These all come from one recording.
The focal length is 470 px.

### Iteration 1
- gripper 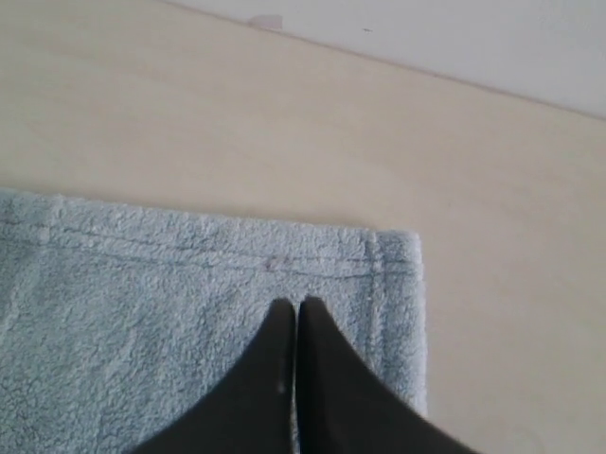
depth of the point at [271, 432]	6.3 centimeters
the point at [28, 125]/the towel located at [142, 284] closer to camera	The towel located at [142, 284]
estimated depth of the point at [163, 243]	19.1 centimeters
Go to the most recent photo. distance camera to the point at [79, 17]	25.4 centimeters

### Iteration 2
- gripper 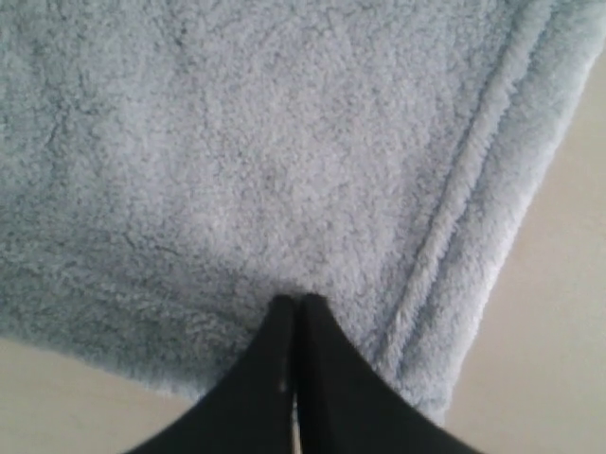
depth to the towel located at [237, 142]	11.5 centimeters
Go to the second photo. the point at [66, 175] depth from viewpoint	11.5 centimeters
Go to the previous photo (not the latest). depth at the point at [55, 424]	15.6 centimeters
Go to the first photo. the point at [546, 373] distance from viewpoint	17.2 centimeters
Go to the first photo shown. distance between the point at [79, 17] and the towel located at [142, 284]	16.2 centimeters
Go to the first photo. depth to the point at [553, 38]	22.3 centimeters
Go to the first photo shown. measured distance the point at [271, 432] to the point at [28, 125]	20.7 centimeters
